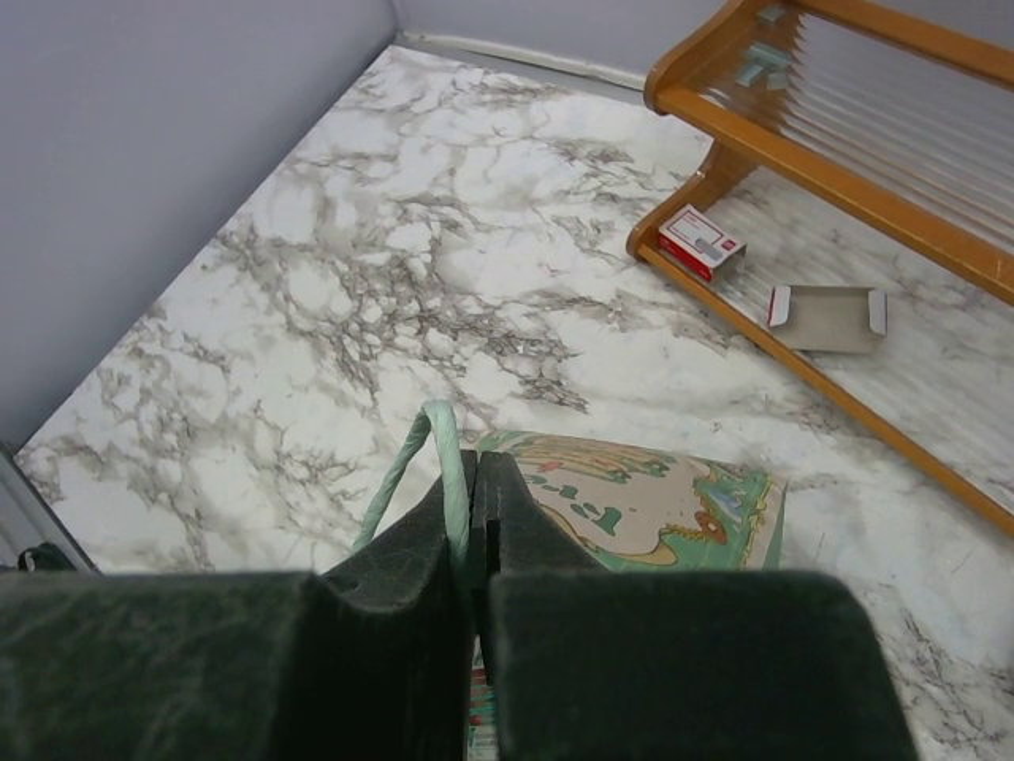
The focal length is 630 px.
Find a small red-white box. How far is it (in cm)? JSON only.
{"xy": [691, 238], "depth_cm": 53.1}
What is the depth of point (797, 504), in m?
0.44
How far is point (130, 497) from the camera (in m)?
0.63
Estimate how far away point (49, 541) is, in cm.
63.4
